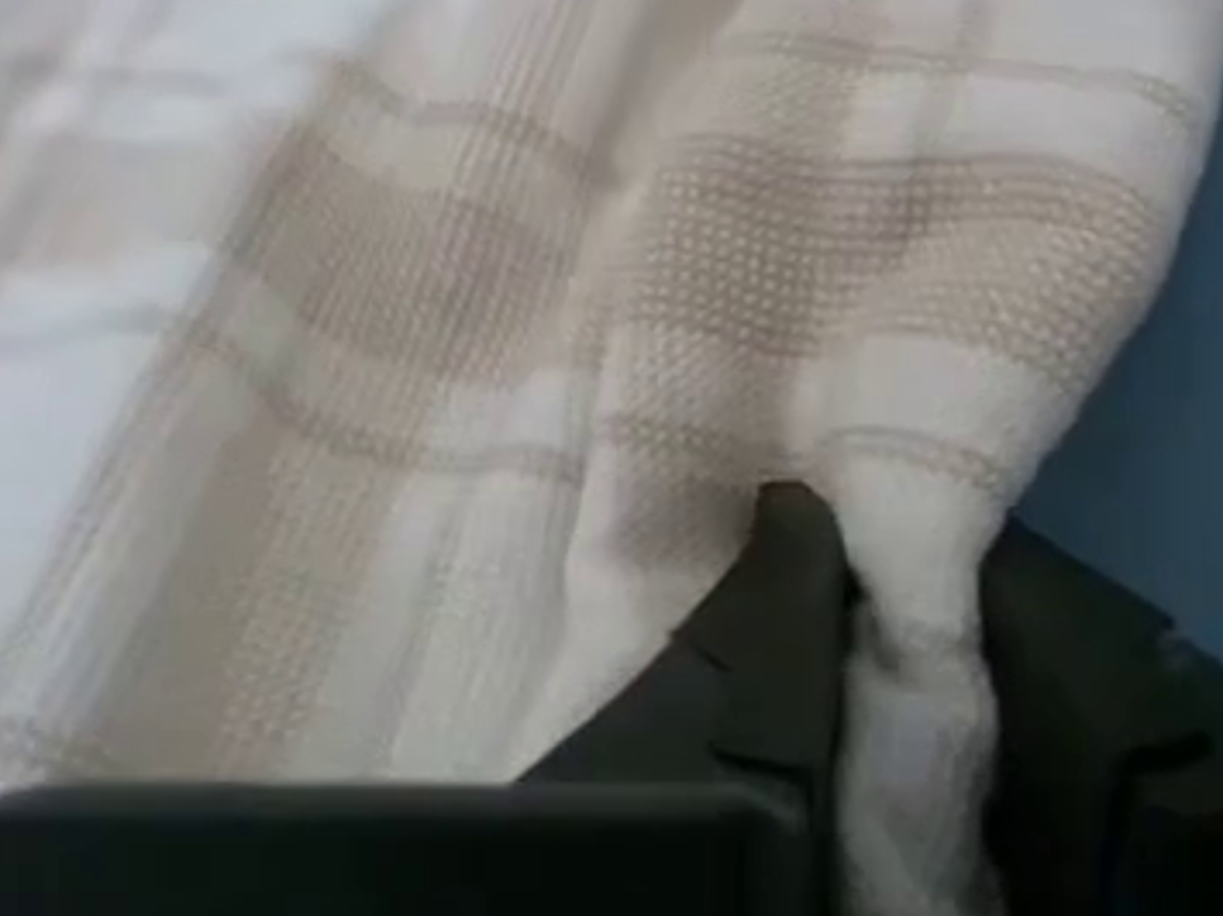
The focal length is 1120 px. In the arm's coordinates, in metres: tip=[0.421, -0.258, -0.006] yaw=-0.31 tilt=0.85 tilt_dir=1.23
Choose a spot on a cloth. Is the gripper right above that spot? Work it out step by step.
Cloth: pixel (397, 149)
Spot straight below the gripper: (874, 560)
Gap right in the image ≈ -0.055 m
Gap up in the image ≈ 0.052 m
Image right, in the arm's axes = (cos(yaw), sin(yaw)) = (cos(-0.31), sin(-0.31)) = (0.952, -0.305)
Image up, in the arm's axes = (-sin(yaw), cos(yaw)) = (0.305, 0.952)
Move = gap right × image right + gap up × image up = -0.055 × (0.952, -0.305) + 0.052 × (0.305, 0.952) = (-0.036, 0.066) m
Target = tip + move = (0.421, -0.258) + (-0.036, 0.066) = (0.385, -0.192) m
Length of the move = √((-0.036)² + 0.066²) = 0.075 m
Lined up (within 0.02 m)? 0.075 ≥ 0.02, so no
